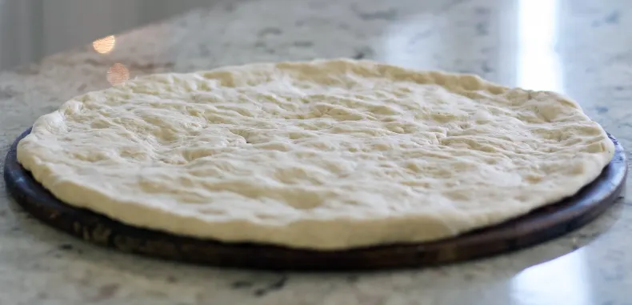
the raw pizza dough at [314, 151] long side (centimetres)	35
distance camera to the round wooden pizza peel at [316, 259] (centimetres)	61
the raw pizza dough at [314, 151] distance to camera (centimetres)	70
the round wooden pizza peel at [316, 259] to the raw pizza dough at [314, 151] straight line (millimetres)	109
